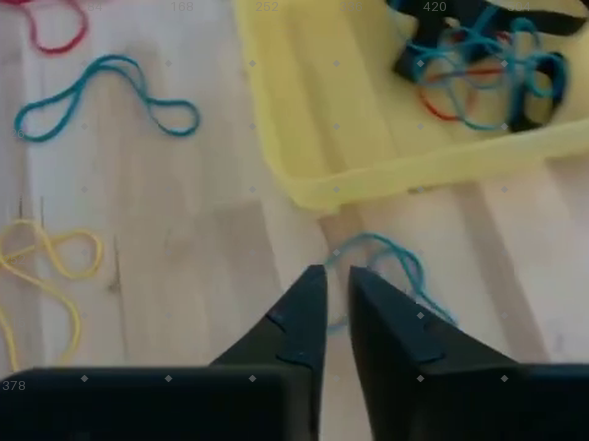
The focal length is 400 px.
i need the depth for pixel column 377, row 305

3.2 in

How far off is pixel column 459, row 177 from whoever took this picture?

9.0 in

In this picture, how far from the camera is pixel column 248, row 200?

9.4 in

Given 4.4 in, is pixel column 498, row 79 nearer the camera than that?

no

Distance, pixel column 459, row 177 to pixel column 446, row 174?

0.7 in

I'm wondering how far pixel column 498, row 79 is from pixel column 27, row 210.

11.9 in

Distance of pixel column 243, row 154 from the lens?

9.7 in

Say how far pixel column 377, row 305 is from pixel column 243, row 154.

7.2 in

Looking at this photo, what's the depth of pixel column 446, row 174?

8.6 in

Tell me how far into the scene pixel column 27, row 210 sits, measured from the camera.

9.5 in

